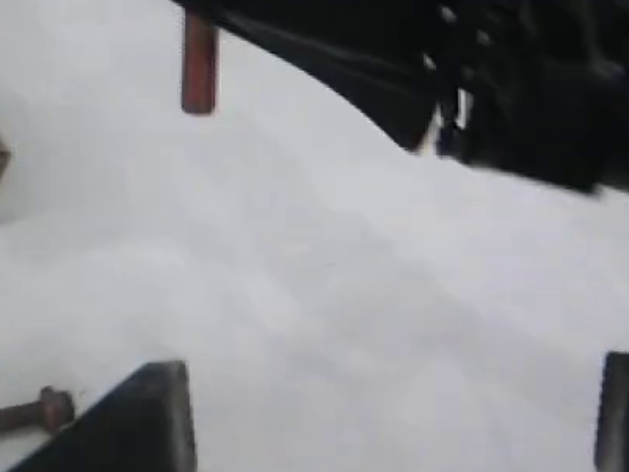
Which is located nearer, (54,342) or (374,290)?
(54,342)

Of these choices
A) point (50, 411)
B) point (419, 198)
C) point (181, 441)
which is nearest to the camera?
point (181, 441)

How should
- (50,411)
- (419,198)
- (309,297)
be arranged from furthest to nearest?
1. (419,198)
2. (309,297)
3. (50,411)

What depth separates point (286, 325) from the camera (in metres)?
0.44

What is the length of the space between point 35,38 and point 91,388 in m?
0.21

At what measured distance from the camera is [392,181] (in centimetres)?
56.9

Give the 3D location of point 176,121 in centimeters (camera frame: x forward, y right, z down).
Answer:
(48.2, -8.4, -7.0)

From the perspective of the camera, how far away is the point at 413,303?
0.50 meters

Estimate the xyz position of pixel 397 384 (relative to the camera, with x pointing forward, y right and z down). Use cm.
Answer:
(46.0, 4.9, 8.8)

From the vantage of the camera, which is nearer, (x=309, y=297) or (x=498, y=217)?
(x=309, y=297)

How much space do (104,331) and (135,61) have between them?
7.50 inches

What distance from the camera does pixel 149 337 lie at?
39.0cm

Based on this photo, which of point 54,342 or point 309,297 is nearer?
point 54,342

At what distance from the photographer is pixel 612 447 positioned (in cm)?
11.0

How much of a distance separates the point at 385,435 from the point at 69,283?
185 mm

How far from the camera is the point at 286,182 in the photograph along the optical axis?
0.51m

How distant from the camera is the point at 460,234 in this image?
22.65 inches

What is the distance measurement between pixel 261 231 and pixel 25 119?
0.461 ft

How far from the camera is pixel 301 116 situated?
0.55 m

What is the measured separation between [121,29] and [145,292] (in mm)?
191

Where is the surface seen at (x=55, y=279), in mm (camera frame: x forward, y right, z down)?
(380, -120, 20)

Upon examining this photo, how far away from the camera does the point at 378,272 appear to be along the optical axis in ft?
1.66

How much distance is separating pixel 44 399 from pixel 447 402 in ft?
0.78
